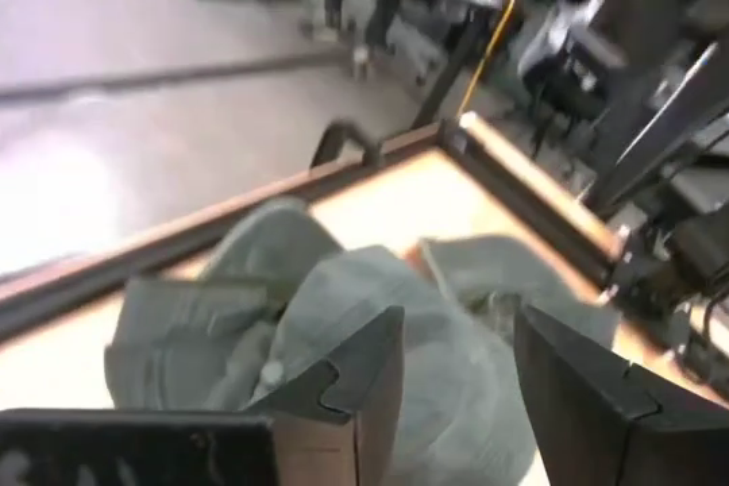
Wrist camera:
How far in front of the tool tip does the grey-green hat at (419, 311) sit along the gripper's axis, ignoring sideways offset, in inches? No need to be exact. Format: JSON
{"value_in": 6}
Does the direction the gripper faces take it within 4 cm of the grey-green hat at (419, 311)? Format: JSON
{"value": false}
